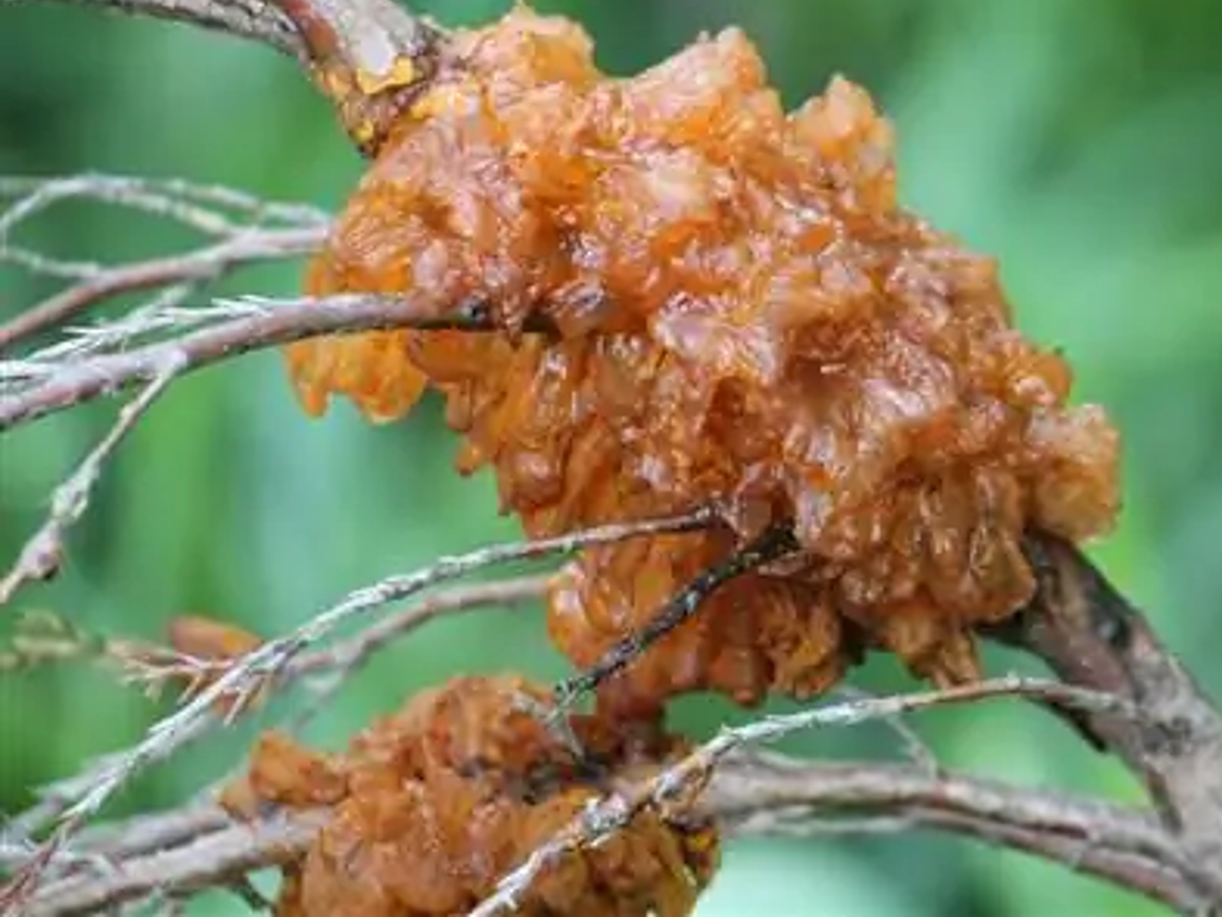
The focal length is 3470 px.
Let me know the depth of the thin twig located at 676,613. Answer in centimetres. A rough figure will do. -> approximately 31 cm
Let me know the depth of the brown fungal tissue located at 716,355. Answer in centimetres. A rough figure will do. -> approximately 30 cm
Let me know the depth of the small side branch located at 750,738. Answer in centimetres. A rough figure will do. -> approximately 30 cm
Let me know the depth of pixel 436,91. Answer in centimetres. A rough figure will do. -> approximately 31 cm
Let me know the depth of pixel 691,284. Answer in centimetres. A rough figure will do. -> approximately 31 cm
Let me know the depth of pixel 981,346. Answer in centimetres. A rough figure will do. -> approximately 32 cm
